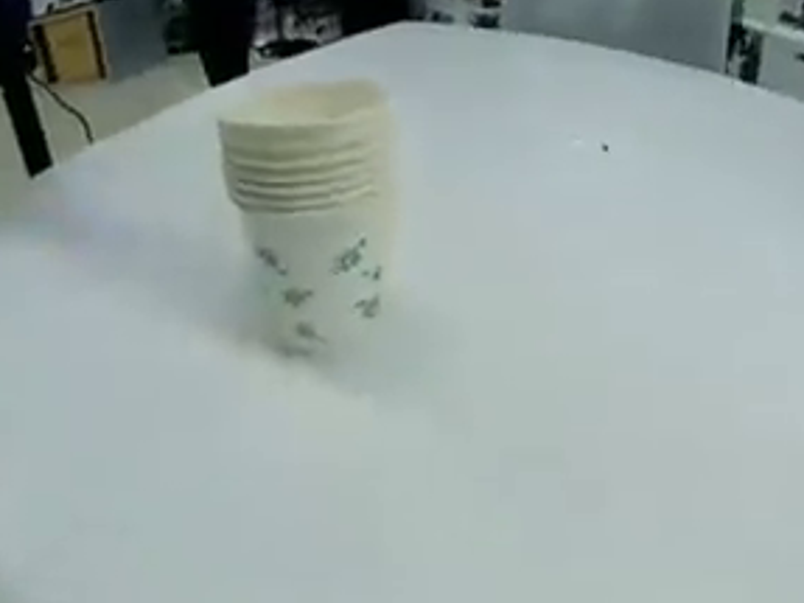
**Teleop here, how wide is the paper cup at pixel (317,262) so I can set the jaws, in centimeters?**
Approximately 6.0 centimeters.

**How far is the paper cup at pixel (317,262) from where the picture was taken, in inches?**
Roughly 9.9 inches.

